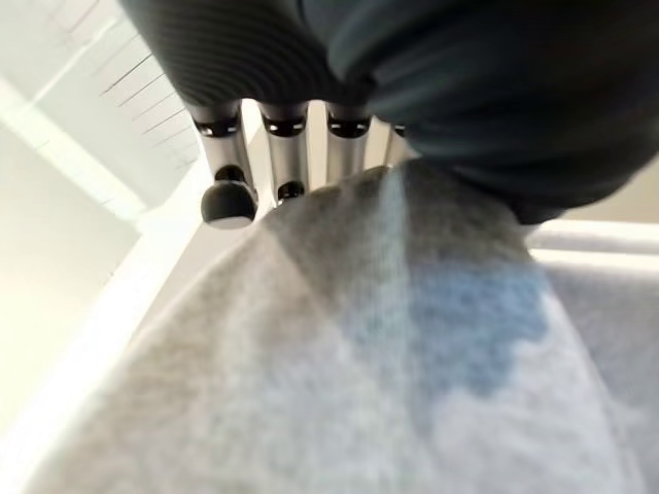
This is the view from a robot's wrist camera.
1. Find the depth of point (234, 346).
6.8 centimeters
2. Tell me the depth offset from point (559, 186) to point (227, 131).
4.1 centimeters
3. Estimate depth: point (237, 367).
6.5 centimeters
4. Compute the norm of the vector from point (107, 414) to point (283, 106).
9.4 centimeters
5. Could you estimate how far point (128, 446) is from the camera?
8.0 centimeters
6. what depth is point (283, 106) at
8.9 centimeters
